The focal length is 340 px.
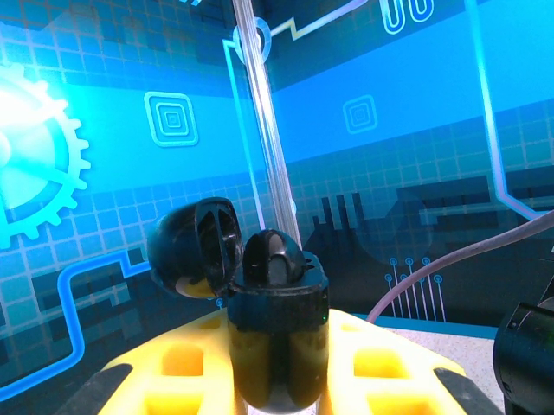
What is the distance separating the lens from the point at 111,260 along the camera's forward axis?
585 mm

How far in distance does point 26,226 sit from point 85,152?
15.2cm

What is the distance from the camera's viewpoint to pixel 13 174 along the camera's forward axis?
0.495 metres

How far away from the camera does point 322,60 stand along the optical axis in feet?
2.589

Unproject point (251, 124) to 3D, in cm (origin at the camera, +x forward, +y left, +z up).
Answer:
(89.0, 6.7, 21.7)

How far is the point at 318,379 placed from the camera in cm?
6.5

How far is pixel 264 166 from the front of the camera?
0.909m

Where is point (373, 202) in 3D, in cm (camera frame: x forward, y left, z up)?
(77.7, -22.3, 1.0)

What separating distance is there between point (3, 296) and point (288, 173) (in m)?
0.645

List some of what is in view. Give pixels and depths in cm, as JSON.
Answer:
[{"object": "open case", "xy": [279, 312], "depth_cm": 6.1}, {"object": "black case", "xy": [277, 286], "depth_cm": 6.4}]

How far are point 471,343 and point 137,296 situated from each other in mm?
613

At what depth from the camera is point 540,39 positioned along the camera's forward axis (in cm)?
54.2

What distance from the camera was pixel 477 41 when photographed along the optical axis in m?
0.595

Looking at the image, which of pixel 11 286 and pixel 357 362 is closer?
pixel 357 362

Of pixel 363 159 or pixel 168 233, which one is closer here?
pixel 168 233

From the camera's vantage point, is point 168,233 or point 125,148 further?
point 125,148

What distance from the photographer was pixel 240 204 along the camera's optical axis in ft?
2.721

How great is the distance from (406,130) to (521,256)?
1.050 feet
